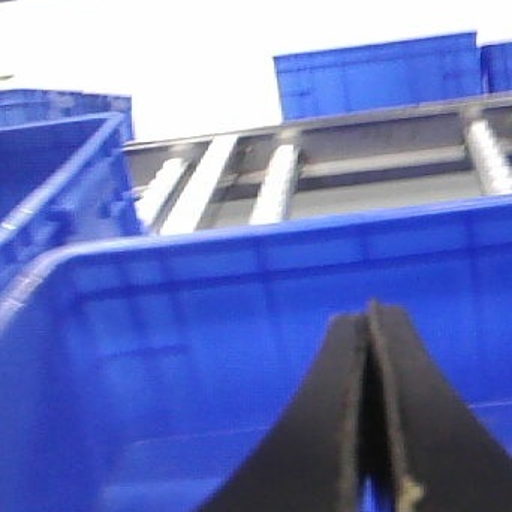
(1) Is the open blue box at (x=404, y=273) at a distance of less than 50 cm from the tips of the gripper fingers?
Solution: yes
